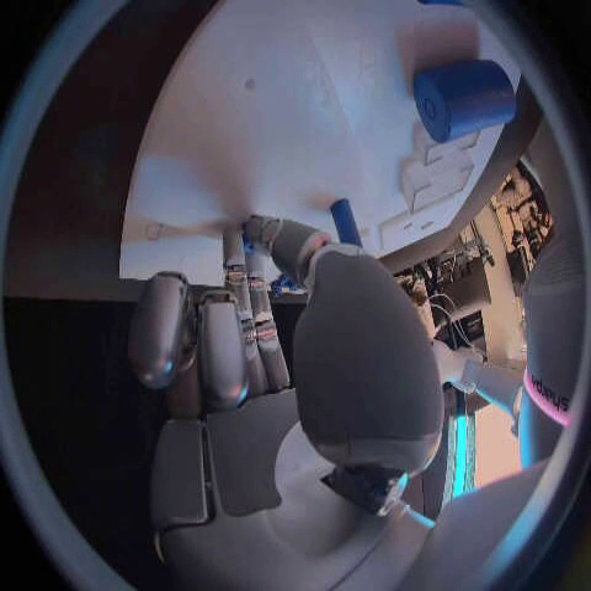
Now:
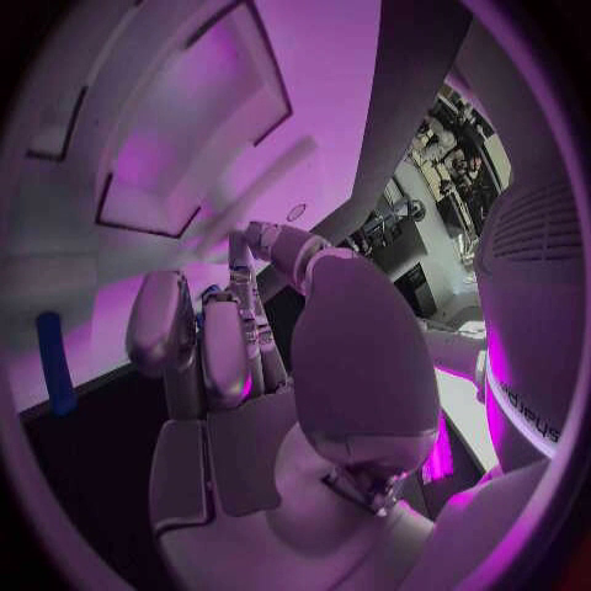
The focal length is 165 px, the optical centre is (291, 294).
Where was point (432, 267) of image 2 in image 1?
[492, 322]
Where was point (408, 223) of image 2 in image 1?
[477, 266]
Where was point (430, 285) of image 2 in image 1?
[487, 340]
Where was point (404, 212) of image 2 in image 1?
[475, 253]
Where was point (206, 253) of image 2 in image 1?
[384, 227]
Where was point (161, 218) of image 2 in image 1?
[417, 203]
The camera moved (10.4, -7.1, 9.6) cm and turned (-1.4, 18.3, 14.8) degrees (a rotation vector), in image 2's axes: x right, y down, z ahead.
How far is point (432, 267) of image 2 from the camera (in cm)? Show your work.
In image 1: (492, 322)
Lens distortion: too large to triangulate
Depth ≈ 214.6 cm
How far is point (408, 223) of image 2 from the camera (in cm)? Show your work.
In image 1: (477, 266)
Lens distortion: too large to triangulate
Depth ≈ 112.8 cm
